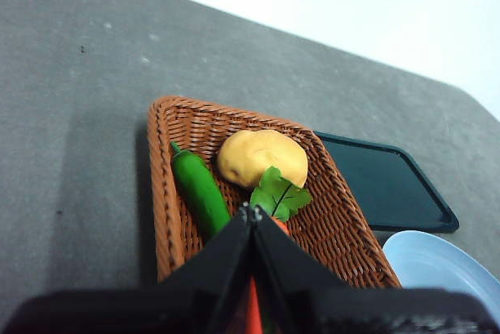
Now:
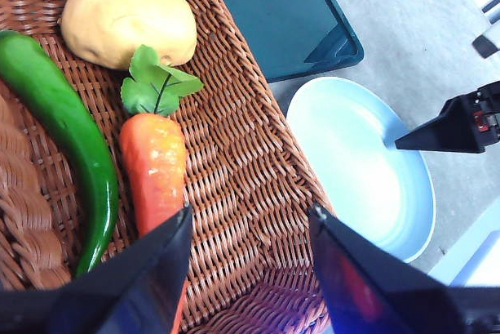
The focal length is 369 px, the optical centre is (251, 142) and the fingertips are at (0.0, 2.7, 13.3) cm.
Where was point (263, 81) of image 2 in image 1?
[360, 212]
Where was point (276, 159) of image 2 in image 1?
[370, 279]
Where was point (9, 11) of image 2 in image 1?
[187, 144]
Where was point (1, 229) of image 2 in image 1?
[167, 255]
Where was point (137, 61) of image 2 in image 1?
[266, 176]
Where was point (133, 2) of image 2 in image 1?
[269, 142]
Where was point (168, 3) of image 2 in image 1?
[291, 146]
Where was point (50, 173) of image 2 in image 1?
[190, 249]
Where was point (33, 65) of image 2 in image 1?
[199, 171]
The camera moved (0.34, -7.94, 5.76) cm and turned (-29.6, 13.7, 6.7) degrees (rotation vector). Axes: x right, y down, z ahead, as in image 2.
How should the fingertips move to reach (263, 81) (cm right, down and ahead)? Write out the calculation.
Same point in image 1: (360, 212)
Lens distortion: small
Corrected for the turn = (360, 212) rotated by (29.6, -13.7, -6.7) degrees = (266, 8)
Shift in y = 8 - 81 = -73 px
Pixels from centre = 8 - 142 = -134 px
Depth = (focal length * move down - pixels from centre * move ahead) / shift = (369 * (-7.94) - (-134) * 5.76) / (-73) = (-2929.86 - (-771.84)) / (-73) = -2158.02 / (-73) = 29.6 cm
Right of the camera = (x - centre x) * depth / focal length = (263 - 251) * 29.6 / 369 = 1.0 cm
Down from the camera = (y - centre y) * depth / focal length = (81 - 142) * 29.6 / 369 = -4.9 cm
From the fingertips = (right, down, depth) - fingertips = (1.0, -4.9, 29.6) - (0.0, 2.7, 13.3) = (1.0, -7.6, 16.3) cm
Between the fingers? no
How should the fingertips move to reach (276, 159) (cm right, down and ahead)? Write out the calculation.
Same point in image 1: (370, 279)
Lens distortion: small
Corrected for the turn = (370, 279) rotated by (29.6, -13.7, -6.7) degrees = (276, 71)
Shift in y = 71 - 159 = -88 px
Pixels from centre = 71 - 142 = -71 px
Depth = (focal length * move down - pixels from centre * move ahead) / shift = (369 * (-7.94) - (-71) * 5.76) / (-88) = (-2929.86 - (-408.96)) / (-88) = -2520.9 / (-88) = 28.6 cm
Right of the camera = (x - centre x) * depth / focal length = (276 - 251) * 28.6 / 369 = 1.9 cm
Down from the camera = (y - centre y) * depth / focal length = (159 - 142) * 28.6 / 369 = 1.3 cm
From the fingertips = (right, down, depth) - fingertips = (1.9, 1.3, 28.6) - (0.0, 2.7, 13.3) = (1.9, -1.4, 15.3) cm
Between the fingers? no
